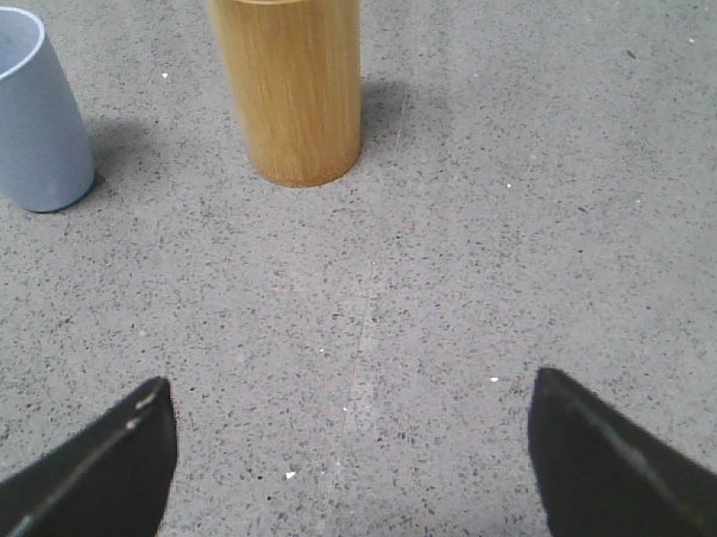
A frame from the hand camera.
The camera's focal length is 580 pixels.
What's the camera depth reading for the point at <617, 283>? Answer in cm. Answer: 33.7 cm
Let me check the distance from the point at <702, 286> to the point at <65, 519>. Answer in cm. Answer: 34.8 cm
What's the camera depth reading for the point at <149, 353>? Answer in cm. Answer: 31.6 cm
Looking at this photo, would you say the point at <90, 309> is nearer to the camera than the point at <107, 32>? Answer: yes
